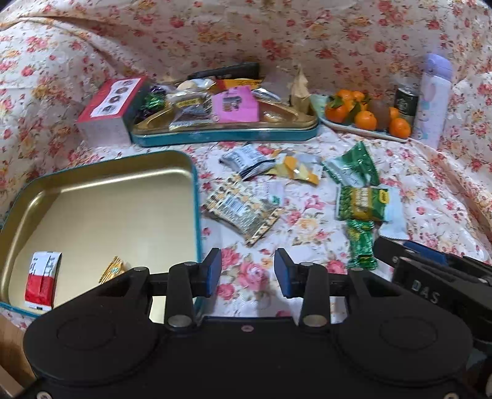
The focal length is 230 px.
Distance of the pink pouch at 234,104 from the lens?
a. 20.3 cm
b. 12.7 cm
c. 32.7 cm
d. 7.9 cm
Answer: c
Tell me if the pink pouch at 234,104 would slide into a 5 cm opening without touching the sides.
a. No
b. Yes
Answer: a
